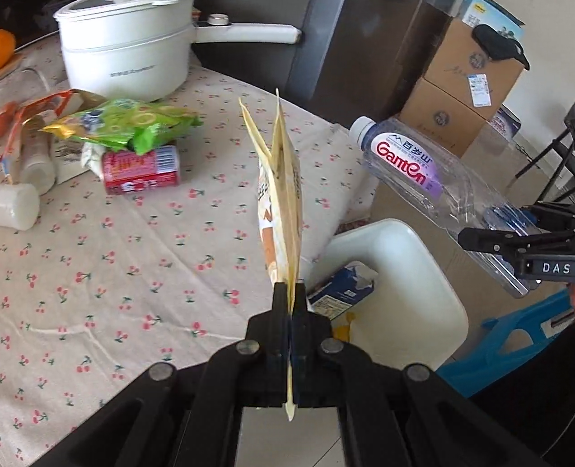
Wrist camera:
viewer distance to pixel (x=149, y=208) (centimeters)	27.0
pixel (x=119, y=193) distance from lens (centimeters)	25.4
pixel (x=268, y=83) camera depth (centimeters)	59.2
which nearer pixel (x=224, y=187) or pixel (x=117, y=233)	pixel (x=117, y=233)
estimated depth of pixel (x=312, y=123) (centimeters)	41.3
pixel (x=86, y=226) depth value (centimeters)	23.8
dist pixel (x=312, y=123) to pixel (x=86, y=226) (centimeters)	35.0
